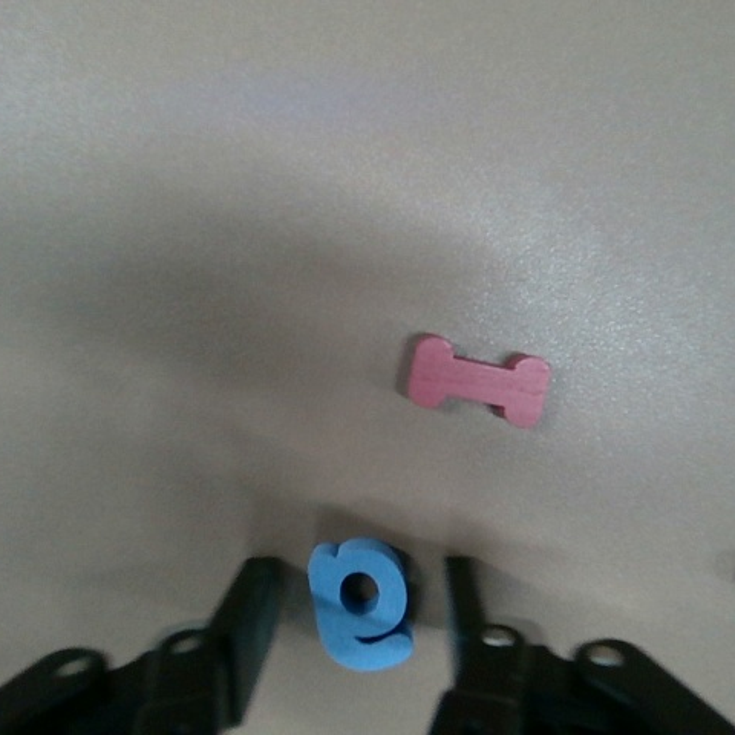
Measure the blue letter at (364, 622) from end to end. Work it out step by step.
Physical size ≈ 3.4 cm
Opposite edges: (351, 540), (372, 670)
Apparent size = √((372 - 351)² + (670 - 540)²) = 132 px
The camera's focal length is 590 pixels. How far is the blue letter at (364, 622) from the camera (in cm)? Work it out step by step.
Distance = focal length × physical size / apparent size = 590 × 3.4 / 132 = 15.2 cm
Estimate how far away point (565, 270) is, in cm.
14.3
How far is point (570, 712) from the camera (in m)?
0.102
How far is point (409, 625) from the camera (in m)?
0.155
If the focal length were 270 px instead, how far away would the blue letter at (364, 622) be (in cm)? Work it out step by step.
Distance = focal length × physical size / apparent size = 270 × 3.4 / 132 = 7.0 cm
